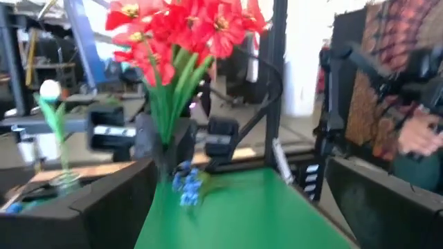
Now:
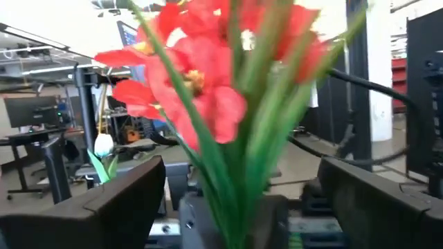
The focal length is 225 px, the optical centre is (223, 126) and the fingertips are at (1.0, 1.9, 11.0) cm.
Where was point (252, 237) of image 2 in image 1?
[174, 137]
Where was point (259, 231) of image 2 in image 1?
[178, 135]
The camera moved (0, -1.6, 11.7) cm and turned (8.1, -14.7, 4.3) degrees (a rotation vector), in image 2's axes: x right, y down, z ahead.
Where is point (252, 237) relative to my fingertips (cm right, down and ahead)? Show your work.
Match in image 1: (174, 137)
Lens distortion: small
Without the rotation = (174, 137) rotated by (-8.1, 14.7, -4.3) degrees = (234, 170)
Shift in y = 170 − 237 = -67 px
Pixels from centre = 170 − 126 = 44 px
Depth = (focal length × move down − pixels from centre × move ahead) / shift = (225 × (-1.6) − 44 × 11.7) / (-67) = (-360 − 514.8) / (-67) = -874.8 / (-67) = 13.1 cm
Right of the camera = (x − centre x) × depth / focal length = (252 − 223) × 13.1 / 225 = 1.7 cm
Down from the camera = (y − centre y) × depth / focal length = (237 − 126) × 13.1 / 225 = 6.5 cm
Offset = (right, down, depth) − fingertips = (1.7, 6.5, 13.1) − (1.0, 1.9, 11.0) = (0.7, 4.6, 2.1) cm
Between the fingers? no
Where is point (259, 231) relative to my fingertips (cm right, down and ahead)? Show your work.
Match in image 1: (178, 135)
Lens distortion: small
Without the rotation = (178, 135) rotated by (-8.1, 14.7, -4.3) degrees = (238, 168)
Shift in y = 168 − 231 = -63 px
Pixels from centre = 168 − 126 = 42 px
Depth = (focal length × move down − pixels from centre × move ahead) / shift = (225 × (-1.6) − 42 × 11.7) / (-63) = (-360 − 491.4) / (-63) = -851.4 / (-63) = 13.5 cm
Right of the camera = (x − centre x) × depth / focal length = (259 − 223) × 13.5 / 225 = 2.2 cm
Down from the camera = (y − centre y) × depth / focal length = (231 − 126) × 13.5 / 225 = 6.3 cm
Offset = (right, down, depth) − fingertips = (2.2, 6.3, 13.5) − (1.0, 1.9, 11.0) = (1.2, 4.4, 2.5) cm
Between the fingers? no
